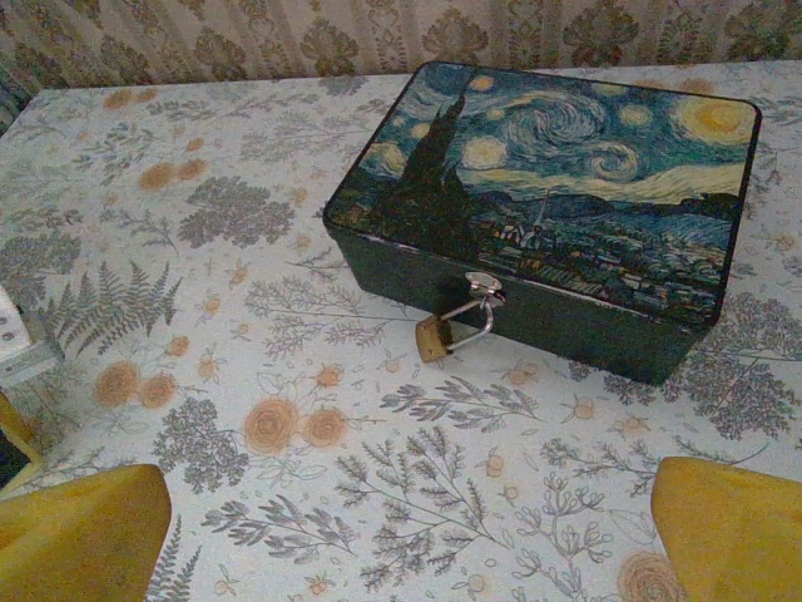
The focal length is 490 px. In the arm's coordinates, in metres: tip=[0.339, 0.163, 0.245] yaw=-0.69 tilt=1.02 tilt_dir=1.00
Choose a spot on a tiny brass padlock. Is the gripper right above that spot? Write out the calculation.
Tiny brass padlock: pixel (432, 339)
Where the gripper would land: (486, 570)
Offset right in the image: about -0.020 m
Offset up in the image: about 0.140 m
Image right, in the arm's axes = (cos(yaw), sin(yaw)) = (cos(-0.69), sin(-0.69)) = (0.771, -0.637)
Image up, in the arm's axes = (-sin(yaw), cos(yaw)) = (0.637, 0.771)
Move = offset right * image right + offset up * image up = -0.020 * (0.771, -0.637) + 0.140 * (0.637, 0.771) = (0.074, 0.121) m
Goal = tip + move = (0.339, 0.163) + (0.074, 0.121) = (0.413, 0.284) m
Length of the move = sqrt(0.074^2 + 0.121^2) = 0.142 m
Lined up (within 0.02 m)? 0.142 >= 0.02, so no
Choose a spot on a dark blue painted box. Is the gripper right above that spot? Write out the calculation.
Dark blue painted box: pixel (564, 163)
Where the gripper would land: (486, 570)
Offset right in the image: about 0.080 m
Offset up in the image: about 0.223 m
Image right, in the arm's axes = (cos(yaw), sin(yaw)) = (cos(-0.69), sin(-0.69)) = (0.771, -0.637)
Image up, in the arm's axes = (-sin(yaw), cos(yaw)) = (0.637, 0.771)
Move = offset right * image right + offset up * image up = 0.080 * (0.771, -0.637) + 0.223 * (0.637, 0.771) = (0.204, 0.121) m
Goal = tip + move = (0.339, 0.163) + (0.204, 0.121) = (0.543, 0.284) m
Length of the move = sqrt(0.204^2 + 0.121^2) = 0.237 m
Lined up (within 0.02 m)? 0.237 >= 0.02, so no
